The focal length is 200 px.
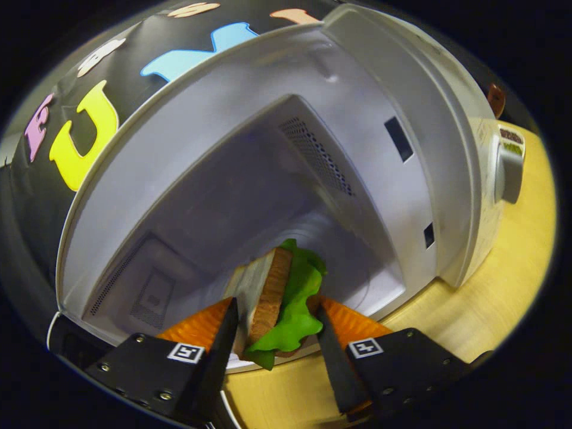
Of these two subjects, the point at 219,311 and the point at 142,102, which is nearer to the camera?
the point at 219,311

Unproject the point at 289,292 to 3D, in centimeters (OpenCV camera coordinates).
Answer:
(0.3, 5.6, 11.4)

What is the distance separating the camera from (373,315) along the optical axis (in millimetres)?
135

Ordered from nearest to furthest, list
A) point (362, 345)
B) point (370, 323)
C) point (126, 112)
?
point (362, 345) → point (370, 323) → point (126, 112)

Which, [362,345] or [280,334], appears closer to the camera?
[362,345]

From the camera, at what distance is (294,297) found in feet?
0.361

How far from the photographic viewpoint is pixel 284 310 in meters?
0.104

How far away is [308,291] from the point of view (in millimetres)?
112

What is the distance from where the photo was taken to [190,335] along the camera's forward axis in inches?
2.82

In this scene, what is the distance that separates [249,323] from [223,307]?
2.4 centimetres

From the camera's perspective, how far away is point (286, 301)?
0.356 ft

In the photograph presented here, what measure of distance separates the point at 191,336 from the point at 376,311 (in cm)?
14.4

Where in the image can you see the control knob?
[507,161]

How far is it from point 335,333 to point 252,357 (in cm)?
5.6

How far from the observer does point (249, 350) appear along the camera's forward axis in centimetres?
8.5

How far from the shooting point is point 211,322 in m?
0.088

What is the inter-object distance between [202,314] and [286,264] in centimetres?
6.7

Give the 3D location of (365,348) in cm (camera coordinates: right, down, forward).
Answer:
(3.6, 6.4, 5.8)
